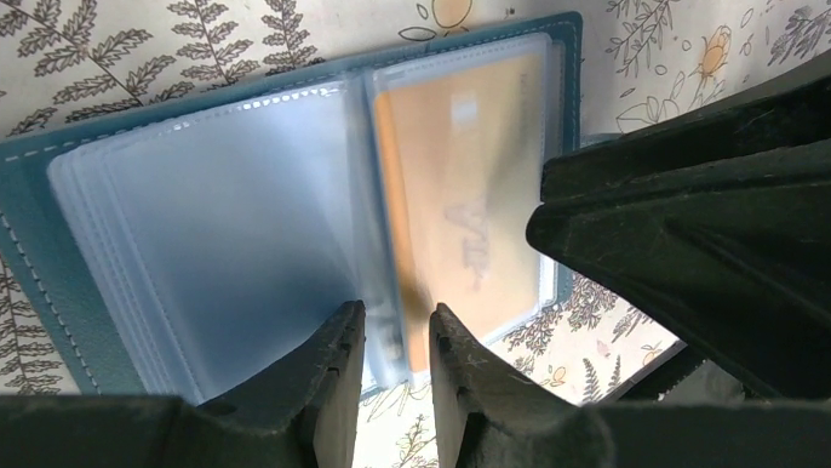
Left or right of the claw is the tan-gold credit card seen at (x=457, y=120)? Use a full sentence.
To center on the tan-gold credit card seen at (x=457, y=120), the arm must translate right.
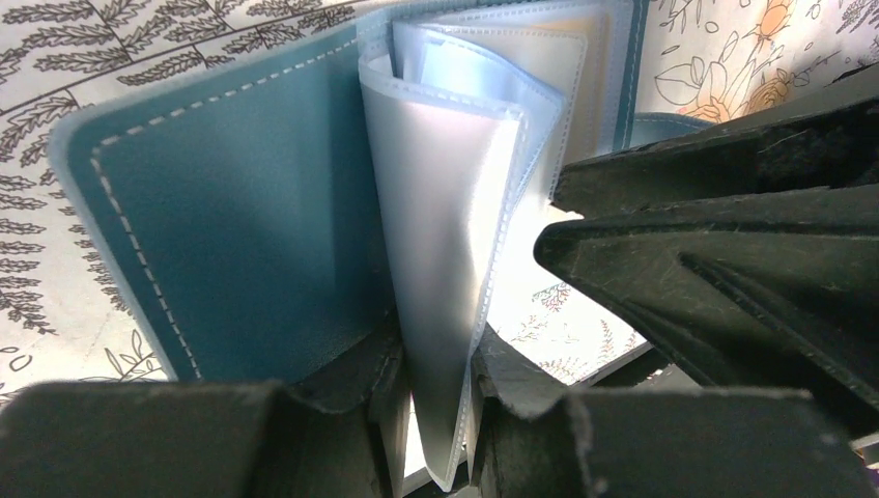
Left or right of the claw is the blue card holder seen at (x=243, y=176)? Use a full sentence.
To center on the blue card holder seen at (x=243, y=176), the arm must translate left.
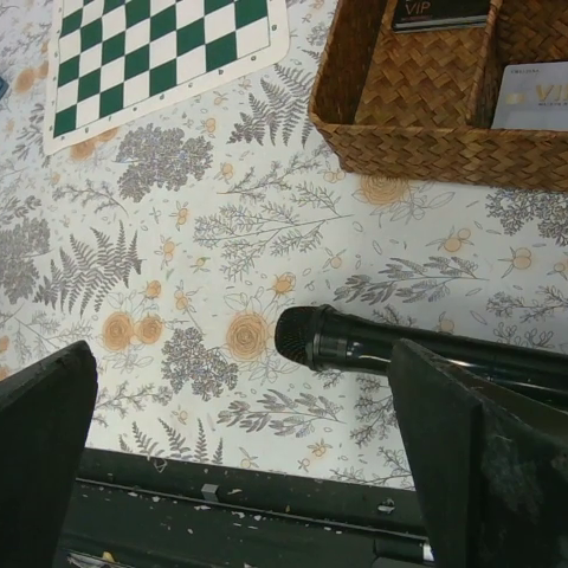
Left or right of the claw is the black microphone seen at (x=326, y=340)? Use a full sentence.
To center on the black microphone seen at (x=326, y=340), the arm must translate right.
